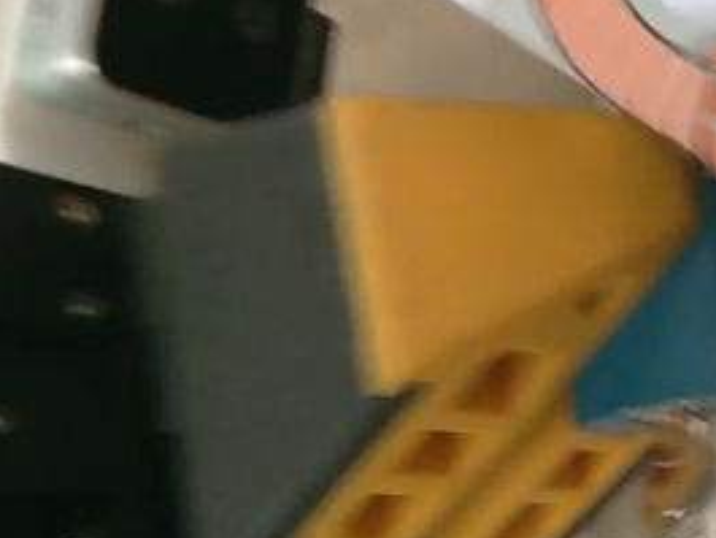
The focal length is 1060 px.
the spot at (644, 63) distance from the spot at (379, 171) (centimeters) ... 3.5
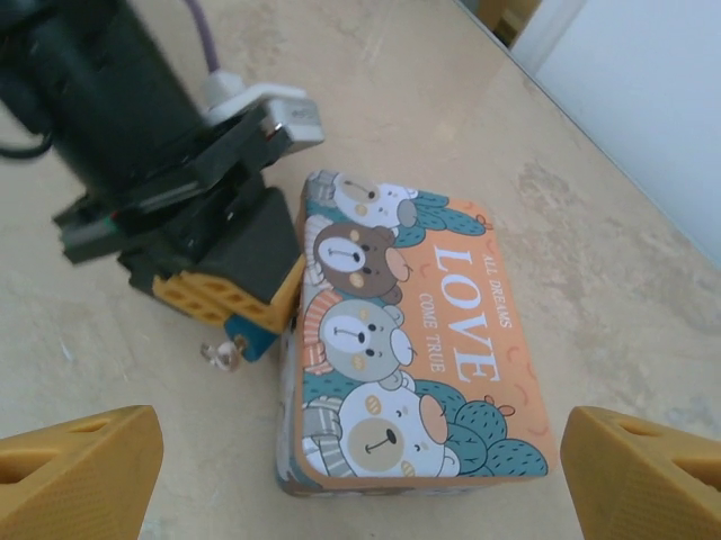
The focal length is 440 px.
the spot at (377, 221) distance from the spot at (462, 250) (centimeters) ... 5.7
